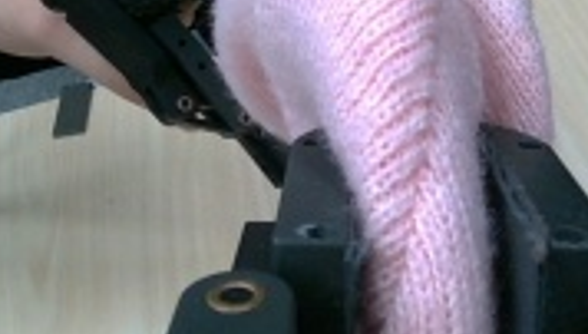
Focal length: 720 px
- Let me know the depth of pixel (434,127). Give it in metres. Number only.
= 0.08
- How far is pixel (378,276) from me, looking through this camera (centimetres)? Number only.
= 8
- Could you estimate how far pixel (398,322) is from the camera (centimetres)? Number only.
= 8
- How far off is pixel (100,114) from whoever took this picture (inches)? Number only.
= 19
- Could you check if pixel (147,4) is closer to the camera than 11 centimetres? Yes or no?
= No
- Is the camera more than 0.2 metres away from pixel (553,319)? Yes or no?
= No
